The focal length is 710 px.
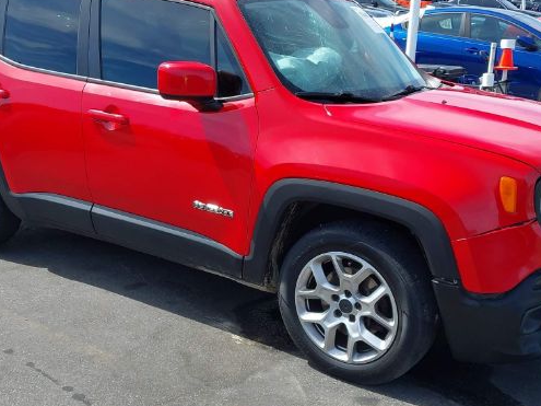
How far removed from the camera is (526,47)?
1049 centimetres

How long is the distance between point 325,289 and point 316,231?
274 mm

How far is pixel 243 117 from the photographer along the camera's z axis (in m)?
3.43

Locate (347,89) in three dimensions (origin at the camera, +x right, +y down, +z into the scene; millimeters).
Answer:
(387, -575, 3593)

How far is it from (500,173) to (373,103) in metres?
0.81

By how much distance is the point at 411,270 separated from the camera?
10.0 feet

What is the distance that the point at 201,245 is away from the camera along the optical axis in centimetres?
366

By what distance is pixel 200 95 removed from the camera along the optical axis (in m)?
3.32

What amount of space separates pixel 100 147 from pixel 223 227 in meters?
0.89

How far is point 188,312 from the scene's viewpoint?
4.03 metres

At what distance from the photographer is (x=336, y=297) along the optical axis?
3311mm

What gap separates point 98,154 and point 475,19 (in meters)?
8.37

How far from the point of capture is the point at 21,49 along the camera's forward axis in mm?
4317

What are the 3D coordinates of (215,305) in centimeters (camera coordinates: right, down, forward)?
(-32, 59, 413)

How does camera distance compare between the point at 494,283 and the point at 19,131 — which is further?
the point at 19,131

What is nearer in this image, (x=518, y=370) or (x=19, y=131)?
(x=518, y=370)

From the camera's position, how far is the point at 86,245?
507 cm

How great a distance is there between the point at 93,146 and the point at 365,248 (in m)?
1.70

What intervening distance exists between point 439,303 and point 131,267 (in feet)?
7.60

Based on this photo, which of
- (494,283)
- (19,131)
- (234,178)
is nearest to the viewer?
(494,283)

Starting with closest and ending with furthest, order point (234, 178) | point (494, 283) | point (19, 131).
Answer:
point (494, 283), point (234, 178), point (19, 131)

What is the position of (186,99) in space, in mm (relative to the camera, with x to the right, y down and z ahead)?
(-412, -509, 3473)

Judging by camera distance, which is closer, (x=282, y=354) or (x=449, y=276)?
(x=449, y=276)
